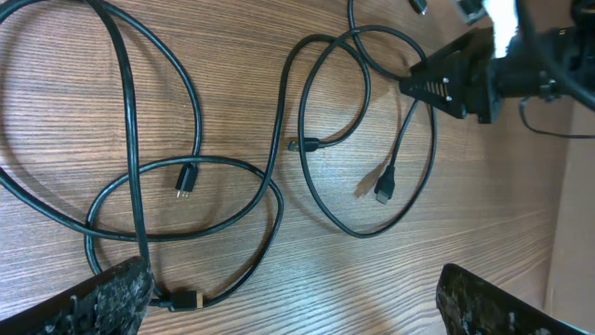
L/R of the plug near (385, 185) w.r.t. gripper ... Right.
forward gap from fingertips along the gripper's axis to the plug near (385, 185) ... 249 mm.
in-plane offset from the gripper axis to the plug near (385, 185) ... Right 106 mm; down 108 mm.
